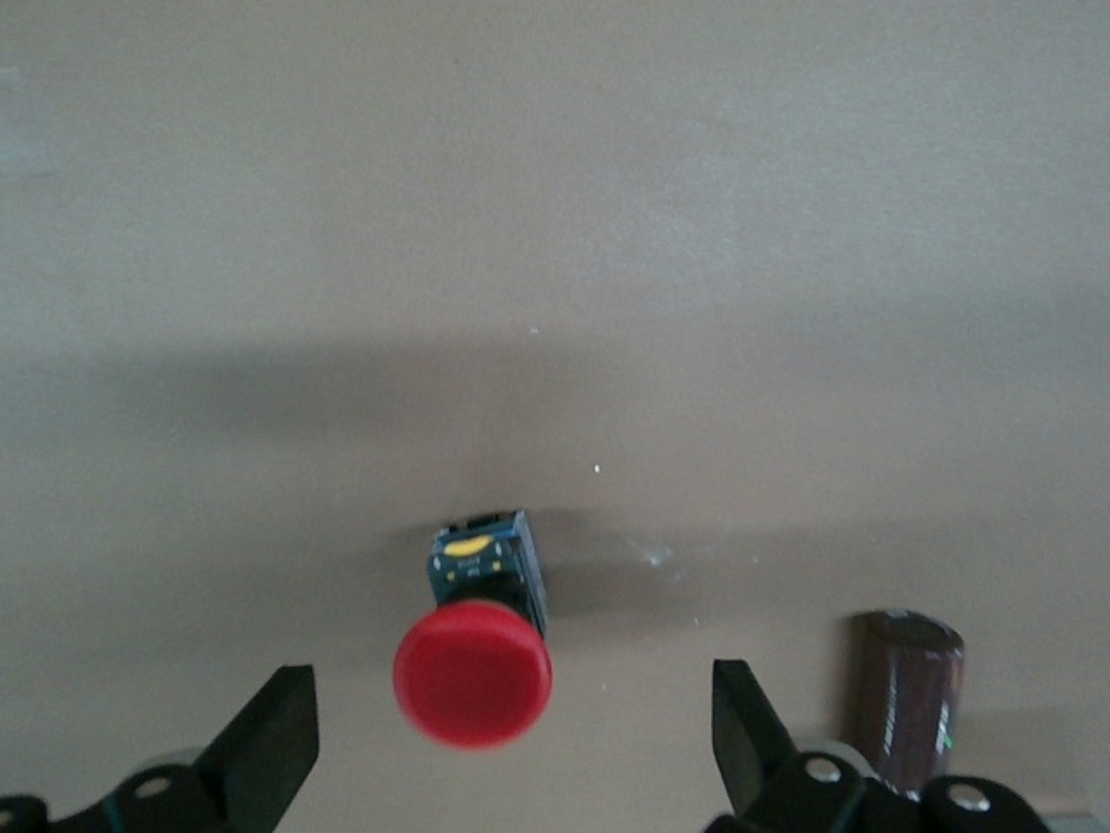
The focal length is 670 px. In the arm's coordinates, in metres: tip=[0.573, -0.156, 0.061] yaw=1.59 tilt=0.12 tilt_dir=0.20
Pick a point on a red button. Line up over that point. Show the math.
Red button: pixel (472, 674)
Where the gripper would land: (519, 656)
Error right in the picture ≈ -0.012 m
Error up in the picture ≈ -0.004 m
Picture right, in the arm's axes = (cos(yaw), sin(yaw)) = (cos(1.59), sin(1.59)) = (-0.019, 1.000)
Picture up, in the arm's axes = (-sin(yaw), cos(yaw)) = (-1.000, -0.019)
Move = error right × picture right + error up × picture up = -0.012 × (-0.019, 1.000) + (-0.004) × (-1.000, -0.019) = (0.004, -0.012) m
Target = tip + move = (0.573, -0.156) + (0.004, -0.012) = (0.577, -0.168) m
Distance to move = √(0.004² + (-0.012)²) = 0.013 m
Already lined up (within 0.02 m)? 0.013 < 0.02, so yes
